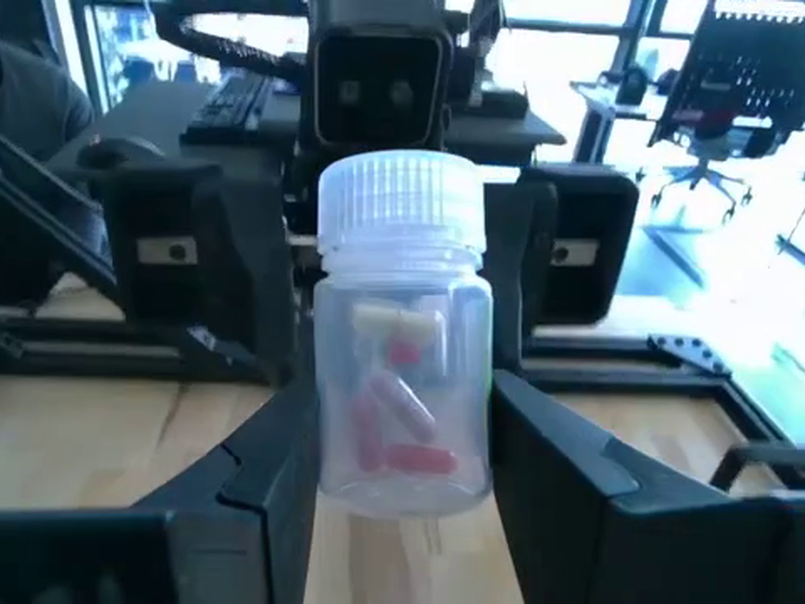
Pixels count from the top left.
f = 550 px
The white cap located at (398, 195): how wide in centimetres? Just the number.
1.6
Could you tell me how long the white cap located at (398, 195) is in the real world in centimetres? Just the number.
3.0
